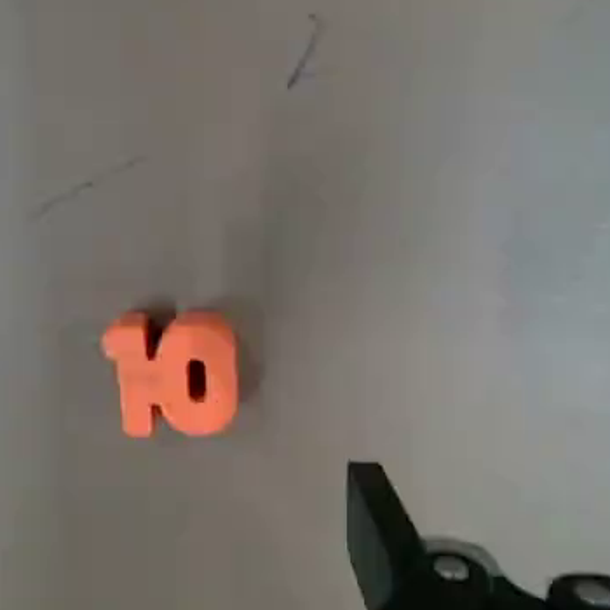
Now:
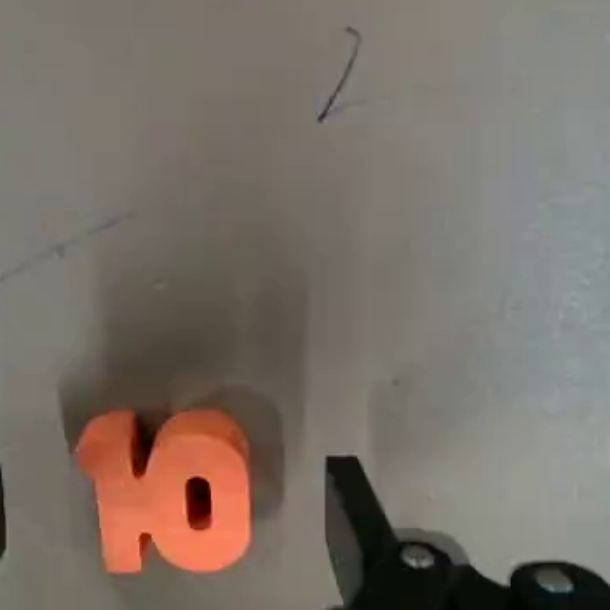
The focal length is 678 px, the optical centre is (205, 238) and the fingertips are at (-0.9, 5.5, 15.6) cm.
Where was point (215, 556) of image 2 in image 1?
[209, 422]
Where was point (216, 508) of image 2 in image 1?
[210, 384]
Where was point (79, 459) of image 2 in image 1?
[104, 345]
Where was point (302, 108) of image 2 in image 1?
[275, 77]
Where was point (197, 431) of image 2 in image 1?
[195, 325]
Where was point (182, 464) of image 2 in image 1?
[184, 350]
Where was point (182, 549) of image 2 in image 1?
[183, 417]
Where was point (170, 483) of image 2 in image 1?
[175, 365]
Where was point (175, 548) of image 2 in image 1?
[178, 416]
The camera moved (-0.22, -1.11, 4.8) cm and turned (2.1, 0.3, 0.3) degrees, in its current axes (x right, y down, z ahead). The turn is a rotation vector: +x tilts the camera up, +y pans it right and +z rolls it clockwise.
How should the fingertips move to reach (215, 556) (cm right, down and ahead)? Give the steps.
In image 1: (209, 422)
Lens distortion: small
Without the rotation = (209, 422) rotated by (-2.1, -0.3, -0.3) degrees = (207, 449)
Disparity in y = 449 - 556 = -107 px
Pixels from centre = 449 - 238 = 211 px
Depth = (focal length × move down - pixels from centre × move ahead) / disparity = (678 × (-1.11) - 211 × 4.8) / (-107) = (-752.58 - 1012.8) / (-107) = -1765.38 / (-107) = 16.5 cm
Right of the camera = (x - centre x) × depth / focal length = (215 - 205) × 16.5 / 678 = 0.2 cm
Down from the camera = (y - centre y) × depth / focal length = (556 - 238) × 16.5 / 678 = 7.7 cm
From the fingertips = (right, down, depth) - fingertips = (0.2, 7.7, 16.5) - (-0.9, 5.5, 15.6) = (1.1, 2.2, 0.9) cm
Between the fingers? no
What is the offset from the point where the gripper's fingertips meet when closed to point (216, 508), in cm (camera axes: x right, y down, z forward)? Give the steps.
In image 1: (210, 384)
Lens distortion: small
Without the rotation = (210, 384) rotated by (-2.1, -0.3, -0.3) degrees = (207, 410)
Disparity in y = 410 - 508 = -98 px
Pixels from centre = 410 - 238 = 172 px
Depth = (focal length × move down - pixels from centre × move ahead) / disparity = (678 × (-1.11) - 172 × 4.8) / (-98) = (-752.58 - 825.6) / (-98) = -1578.18 / (-98) = 16.1 cm
Right of the camera = (x - centre x) × depth / focal length = (216 - 205) × 16.1 / 678 = 0.3 cm
Down from the camera = (y - centre y) × depth / focal length = (508 - 238) × 16.1 / 678 = 6.4 cm
From the fingertips = (right, down, depth) - fingertips = (0.3, 6.4, 16.1) - (-0.9, 5.5, 15.6) = (1.2, 0.9, 0.5) cm
Between the fingers? maybe
